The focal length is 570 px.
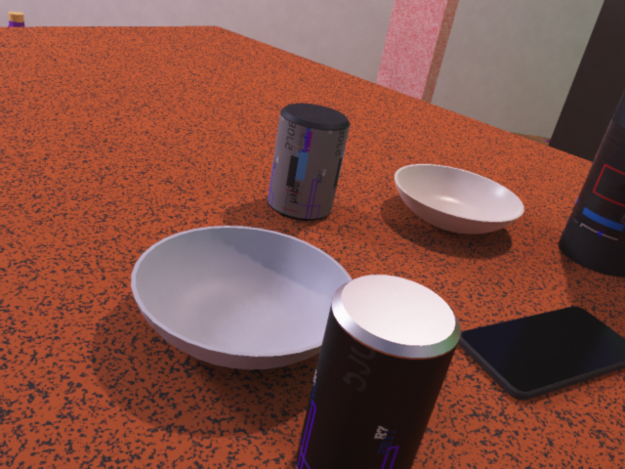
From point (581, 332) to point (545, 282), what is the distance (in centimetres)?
9.4

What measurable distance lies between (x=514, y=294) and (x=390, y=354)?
0.34 m

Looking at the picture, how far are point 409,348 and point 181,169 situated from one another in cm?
48.5

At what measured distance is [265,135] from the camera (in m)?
0.84

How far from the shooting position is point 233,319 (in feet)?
1.46

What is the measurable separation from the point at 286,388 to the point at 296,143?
27.0cm

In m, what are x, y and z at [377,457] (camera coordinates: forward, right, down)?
(0.292, 0.033, 0.114)

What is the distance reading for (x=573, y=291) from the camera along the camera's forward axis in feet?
1.93

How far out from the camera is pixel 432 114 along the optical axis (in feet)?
3.63

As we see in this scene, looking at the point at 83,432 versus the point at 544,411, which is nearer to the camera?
the point at 83,432

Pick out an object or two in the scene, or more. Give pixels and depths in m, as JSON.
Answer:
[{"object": "can", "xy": [307, 160], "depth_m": 0.584}, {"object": "phone", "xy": [545, 351], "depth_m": 0.473}, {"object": "bowl", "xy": [457, 198], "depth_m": 0.731}]

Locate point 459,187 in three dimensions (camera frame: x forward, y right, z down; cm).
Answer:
(73.8, 18.9, -6.1)

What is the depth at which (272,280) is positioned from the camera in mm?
490

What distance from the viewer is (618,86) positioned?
2.12m

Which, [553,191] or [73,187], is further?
[553,191]

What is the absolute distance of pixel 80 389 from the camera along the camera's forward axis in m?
0.36

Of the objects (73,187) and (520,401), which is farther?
(73,187)

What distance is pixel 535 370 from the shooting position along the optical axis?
44.8 centimetres
